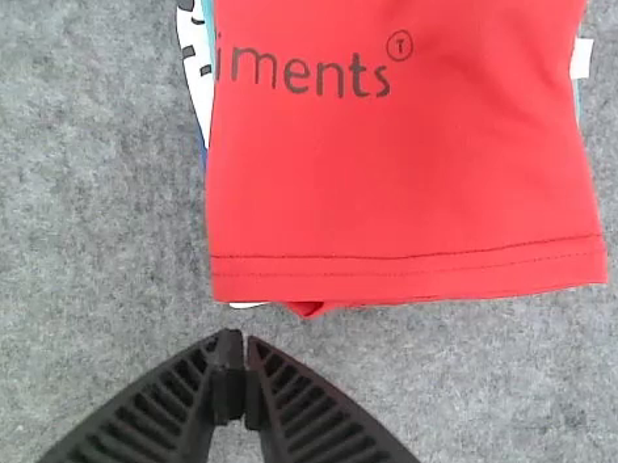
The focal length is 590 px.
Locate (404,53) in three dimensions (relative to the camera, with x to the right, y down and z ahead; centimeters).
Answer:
(3.6, -6.8, 23.0)

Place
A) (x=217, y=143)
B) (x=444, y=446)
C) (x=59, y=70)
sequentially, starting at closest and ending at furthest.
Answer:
(x=217, y=143), (x=59, y=70), (x=444, y=446)

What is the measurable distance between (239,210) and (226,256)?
0.056ft

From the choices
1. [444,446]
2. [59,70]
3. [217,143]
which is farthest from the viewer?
[444,446]

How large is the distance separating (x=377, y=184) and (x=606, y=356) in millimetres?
194

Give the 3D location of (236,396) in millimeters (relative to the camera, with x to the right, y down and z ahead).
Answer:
(-15, 35, 123)

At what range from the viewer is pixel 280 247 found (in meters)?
0.209

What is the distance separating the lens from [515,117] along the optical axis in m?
0.222

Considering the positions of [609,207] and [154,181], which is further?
[609,207]

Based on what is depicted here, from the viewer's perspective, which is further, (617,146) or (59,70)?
(617,146)

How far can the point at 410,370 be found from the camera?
0.993 ft

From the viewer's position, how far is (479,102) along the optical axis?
0.224 meters

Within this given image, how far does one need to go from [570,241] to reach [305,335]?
0.127m

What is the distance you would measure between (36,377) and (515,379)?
23.8cm

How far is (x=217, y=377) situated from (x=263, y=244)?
0.094 metres

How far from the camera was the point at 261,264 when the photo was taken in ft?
0.683

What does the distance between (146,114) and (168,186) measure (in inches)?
1.33

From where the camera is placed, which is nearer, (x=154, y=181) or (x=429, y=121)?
(x=429, y=121)

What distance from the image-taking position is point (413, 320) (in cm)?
30.2

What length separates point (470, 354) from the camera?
0.310 m

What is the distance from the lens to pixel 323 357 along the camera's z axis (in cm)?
29.2

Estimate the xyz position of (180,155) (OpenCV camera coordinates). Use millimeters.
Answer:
(-59, -35, 272)

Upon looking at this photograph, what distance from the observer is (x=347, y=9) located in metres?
0.224
